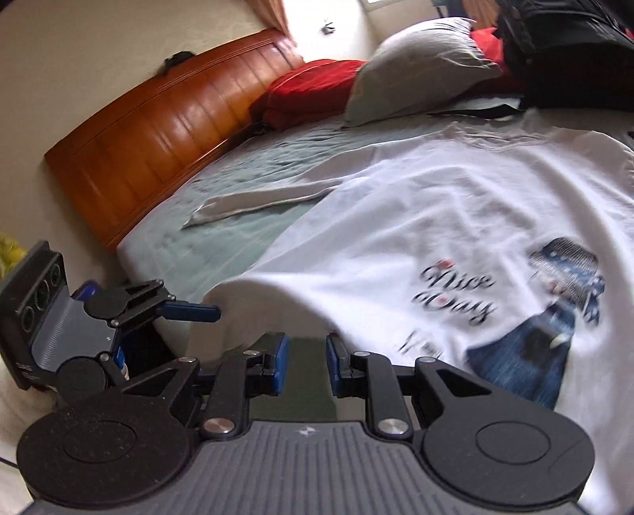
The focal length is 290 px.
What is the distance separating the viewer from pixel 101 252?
1.10 m

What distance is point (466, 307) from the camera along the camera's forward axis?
18.9 cm

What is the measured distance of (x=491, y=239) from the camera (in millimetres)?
219

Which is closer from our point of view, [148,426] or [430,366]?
[148,426]

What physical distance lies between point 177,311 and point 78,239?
1.19m

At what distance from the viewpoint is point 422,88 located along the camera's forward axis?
542 mm

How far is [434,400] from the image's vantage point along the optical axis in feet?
0.22

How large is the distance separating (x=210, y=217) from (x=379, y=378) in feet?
1.91

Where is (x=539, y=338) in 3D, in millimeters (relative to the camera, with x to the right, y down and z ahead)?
(147, 42, 140)

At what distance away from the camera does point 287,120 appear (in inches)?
42.02

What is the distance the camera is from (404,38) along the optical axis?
2.003ft

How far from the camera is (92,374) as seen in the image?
160mm

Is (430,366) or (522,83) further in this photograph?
(522,83)

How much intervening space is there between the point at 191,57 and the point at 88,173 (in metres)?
0.76

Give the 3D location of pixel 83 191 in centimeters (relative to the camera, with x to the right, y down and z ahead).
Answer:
(-94.4, -33.7, 94.8)

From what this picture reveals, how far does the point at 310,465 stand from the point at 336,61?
144.0cm

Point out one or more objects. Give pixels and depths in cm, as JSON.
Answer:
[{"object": "white shirt", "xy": [416, 206], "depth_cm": 30.5}, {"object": "wooden headboard", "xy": [158, 130], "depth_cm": 110.2}]

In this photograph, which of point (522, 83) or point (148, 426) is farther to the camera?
point (522, 83)
